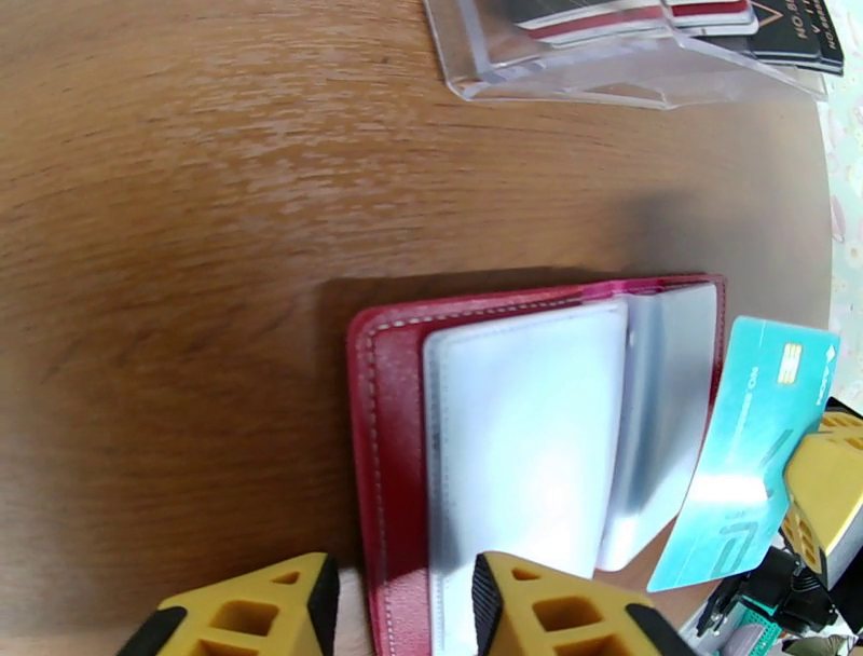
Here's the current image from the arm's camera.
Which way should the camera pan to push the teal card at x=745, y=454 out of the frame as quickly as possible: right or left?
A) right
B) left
B
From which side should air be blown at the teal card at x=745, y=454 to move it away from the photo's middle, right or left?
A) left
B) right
A
